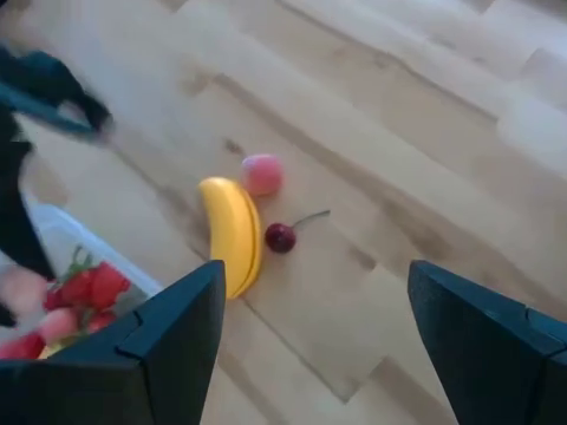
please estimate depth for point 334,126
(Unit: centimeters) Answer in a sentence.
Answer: The z-distance from the camera to point 334,126 is 31.8 cm.
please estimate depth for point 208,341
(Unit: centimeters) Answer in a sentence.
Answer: The z-distance from the camera to point 208,341 is 8.8 cm.
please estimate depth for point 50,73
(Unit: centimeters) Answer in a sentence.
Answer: The z-distance from the camera to point 50,73 is 19.4 cm.
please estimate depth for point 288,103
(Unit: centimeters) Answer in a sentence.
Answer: The z-distance from the camera to point 288,103 is 33.4 cm.
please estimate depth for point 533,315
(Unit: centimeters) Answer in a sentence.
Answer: The z-distance from the camera to point 533,315 is 7.1 cm.
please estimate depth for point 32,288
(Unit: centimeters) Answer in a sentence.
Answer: The z-distance from the camera to point 32,288 is 30.0 cm.
